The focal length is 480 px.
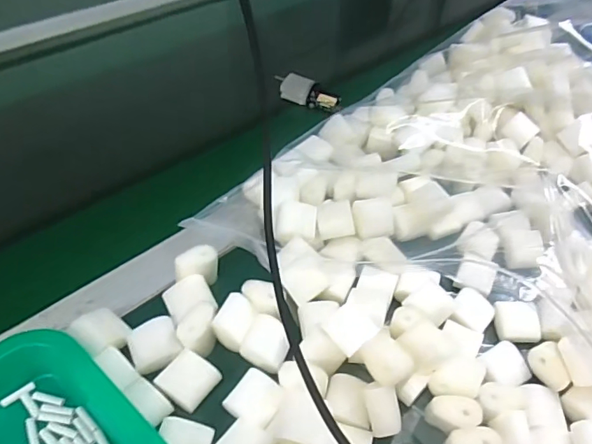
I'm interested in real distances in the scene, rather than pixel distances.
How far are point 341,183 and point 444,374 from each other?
0.215 metres

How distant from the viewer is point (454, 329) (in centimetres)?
38.3

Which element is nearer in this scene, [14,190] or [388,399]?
[388,399]

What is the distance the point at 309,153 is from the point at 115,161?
60.9cm

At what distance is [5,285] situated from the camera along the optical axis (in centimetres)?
95.3

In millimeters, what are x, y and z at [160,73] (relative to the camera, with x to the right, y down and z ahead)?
(-258, -285, 986)

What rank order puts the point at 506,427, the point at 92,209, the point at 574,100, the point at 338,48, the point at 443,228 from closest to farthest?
1. the point at 506,427
2. the point at 443,228
3. the point at 574,100
4. the point at 92,209
5. the point at 338,48

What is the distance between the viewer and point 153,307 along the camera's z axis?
1.321ft

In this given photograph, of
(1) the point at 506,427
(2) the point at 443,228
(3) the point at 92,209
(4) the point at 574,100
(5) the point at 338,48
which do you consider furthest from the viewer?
(5) the point at 338,48

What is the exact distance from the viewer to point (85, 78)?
0.889 m

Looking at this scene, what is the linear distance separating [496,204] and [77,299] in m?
0.409

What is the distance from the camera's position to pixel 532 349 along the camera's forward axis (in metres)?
0.364

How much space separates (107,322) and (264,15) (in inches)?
38.10

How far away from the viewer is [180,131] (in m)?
1.079

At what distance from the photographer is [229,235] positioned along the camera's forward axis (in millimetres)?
456

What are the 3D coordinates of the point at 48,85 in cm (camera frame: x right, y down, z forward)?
(-40.0, -21.9, 84.7)

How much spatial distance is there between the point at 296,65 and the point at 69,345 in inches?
41.77

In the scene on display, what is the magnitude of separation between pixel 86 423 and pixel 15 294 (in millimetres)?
756

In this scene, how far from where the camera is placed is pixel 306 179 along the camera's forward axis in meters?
0.480

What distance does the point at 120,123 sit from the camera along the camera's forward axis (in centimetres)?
98.2

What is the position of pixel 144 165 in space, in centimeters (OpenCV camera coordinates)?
(-31.4, -11.7, 106.2)

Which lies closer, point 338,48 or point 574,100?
point 574,100

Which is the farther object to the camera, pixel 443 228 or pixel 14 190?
pixel 14 190
